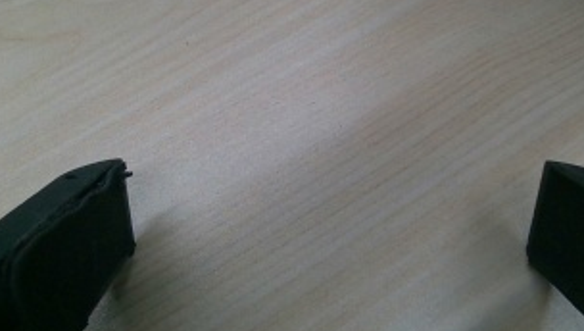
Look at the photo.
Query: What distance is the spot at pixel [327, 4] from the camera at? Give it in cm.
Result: 13
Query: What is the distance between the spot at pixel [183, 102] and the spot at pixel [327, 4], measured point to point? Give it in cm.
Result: 6
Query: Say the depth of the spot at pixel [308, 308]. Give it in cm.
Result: 9
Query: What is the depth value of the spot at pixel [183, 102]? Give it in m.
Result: 0.12
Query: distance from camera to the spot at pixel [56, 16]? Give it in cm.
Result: 13
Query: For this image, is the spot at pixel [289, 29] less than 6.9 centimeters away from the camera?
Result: No.
